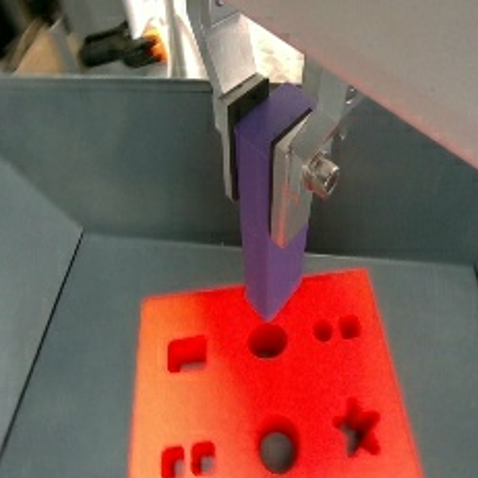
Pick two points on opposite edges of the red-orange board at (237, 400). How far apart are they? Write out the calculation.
True span ≈ 23.0 cm
Edge pixels: (135, 400), (402, 400)
Span in pixels = 402 − 135 = 267 px
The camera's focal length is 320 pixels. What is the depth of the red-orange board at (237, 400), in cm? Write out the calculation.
Distance from the camera = focal length × true span ÷ span in pixels = 320 × 23.0 ÷ 267 = 27.6 cm
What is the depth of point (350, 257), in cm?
39.6
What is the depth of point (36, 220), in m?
0.382
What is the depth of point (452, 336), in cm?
34.9
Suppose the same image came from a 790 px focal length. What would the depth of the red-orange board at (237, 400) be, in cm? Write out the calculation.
Distance from the camera = focal length × true span ÷ span in pixels = 790 × 23.0 ÷ 267 = 68.1 cm
